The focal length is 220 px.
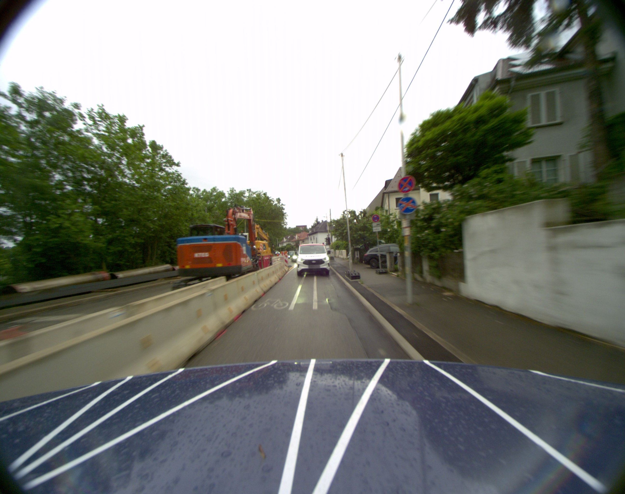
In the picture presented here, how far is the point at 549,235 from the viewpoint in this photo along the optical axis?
347 cm

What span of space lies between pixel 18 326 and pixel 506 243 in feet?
38.4

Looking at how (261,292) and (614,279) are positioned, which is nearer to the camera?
(614,279)

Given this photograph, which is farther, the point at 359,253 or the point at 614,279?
the point at 359,253

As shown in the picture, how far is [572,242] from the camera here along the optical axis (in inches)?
120

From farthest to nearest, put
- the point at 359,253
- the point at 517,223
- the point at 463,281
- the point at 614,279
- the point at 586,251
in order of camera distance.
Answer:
the point at 359,253, the point at 463,281, the point at 517,223, the point at 586,251, the point at 614,279

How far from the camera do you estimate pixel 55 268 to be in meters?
11.1

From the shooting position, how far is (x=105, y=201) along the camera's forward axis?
14.1 metres

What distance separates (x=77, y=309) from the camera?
7.39 metres

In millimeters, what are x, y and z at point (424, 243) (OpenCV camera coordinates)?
(3340, -170, 6621)

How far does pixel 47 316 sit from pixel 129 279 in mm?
5020

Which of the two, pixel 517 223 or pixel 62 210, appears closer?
pixel 517 223

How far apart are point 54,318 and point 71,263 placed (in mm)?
7299

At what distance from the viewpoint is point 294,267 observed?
20933 mm

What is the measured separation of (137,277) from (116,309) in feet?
20.3

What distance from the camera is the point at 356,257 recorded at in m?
19.6

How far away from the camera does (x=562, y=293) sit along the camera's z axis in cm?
320

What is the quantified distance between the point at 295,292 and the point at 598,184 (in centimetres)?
944

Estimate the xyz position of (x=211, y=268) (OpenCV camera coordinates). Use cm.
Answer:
(-334, 61, 716)

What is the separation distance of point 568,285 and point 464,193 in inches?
125

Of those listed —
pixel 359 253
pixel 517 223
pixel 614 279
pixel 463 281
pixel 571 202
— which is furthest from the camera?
pixel 359 253

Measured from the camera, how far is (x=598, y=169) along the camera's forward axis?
19.3 feet

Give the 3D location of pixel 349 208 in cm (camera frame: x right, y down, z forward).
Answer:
(333, -381, 2022)
